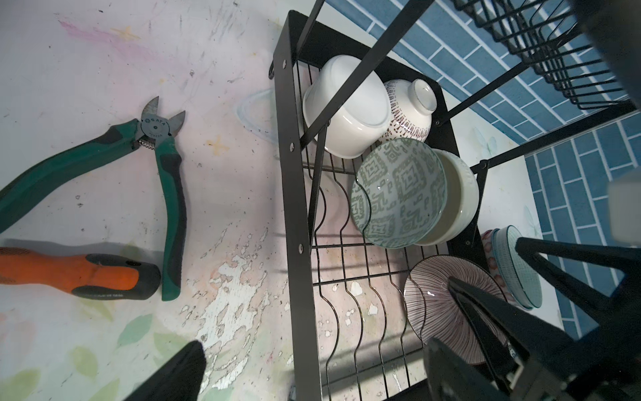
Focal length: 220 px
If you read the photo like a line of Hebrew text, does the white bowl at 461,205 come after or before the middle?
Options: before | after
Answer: before
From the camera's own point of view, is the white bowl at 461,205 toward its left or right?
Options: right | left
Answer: right
